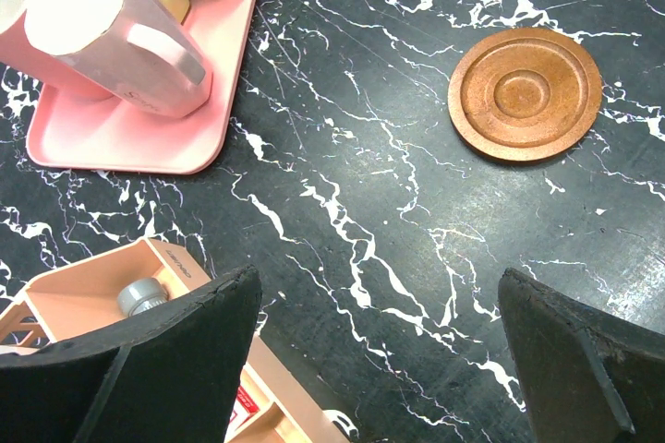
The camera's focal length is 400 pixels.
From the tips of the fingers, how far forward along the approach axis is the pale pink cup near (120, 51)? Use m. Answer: about 0.180 meters
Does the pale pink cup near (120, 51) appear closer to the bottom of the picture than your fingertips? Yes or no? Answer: no
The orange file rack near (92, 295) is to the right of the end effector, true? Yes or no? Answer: no
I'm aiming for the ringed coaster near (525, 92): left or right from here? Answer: right
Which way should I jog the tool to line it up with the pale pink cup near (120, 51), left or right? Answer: left
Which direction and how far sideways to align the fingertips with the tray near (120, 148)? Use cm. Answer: left by 24.9 centimeters
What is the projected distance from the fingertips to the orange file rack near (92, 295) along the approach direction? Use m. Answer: about 0.068 meters
